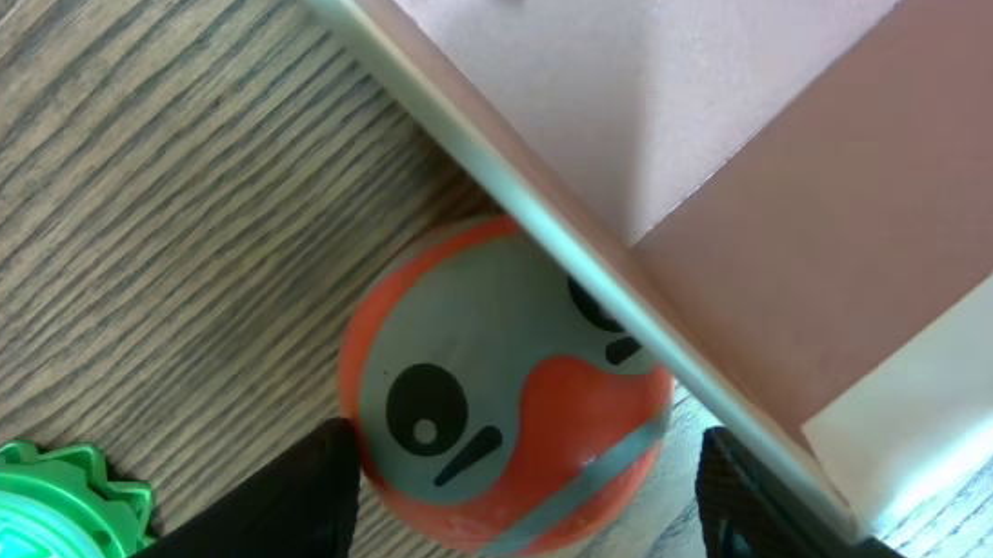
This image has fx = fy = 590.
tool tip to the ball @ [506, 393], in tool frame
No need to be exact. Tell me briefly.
Roughly 3 mm left, 11 mm up and 1 mm forward.
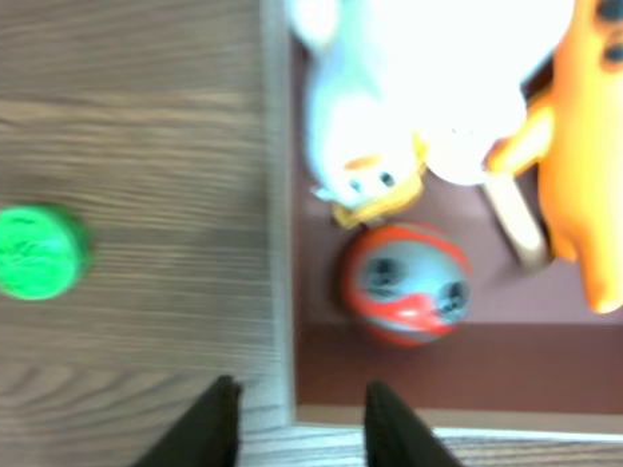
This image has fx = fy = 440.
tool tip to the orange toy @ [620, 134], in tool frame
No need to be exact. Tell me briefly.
Roughly 119 mm right, 38 mm up and 91 mm forward.
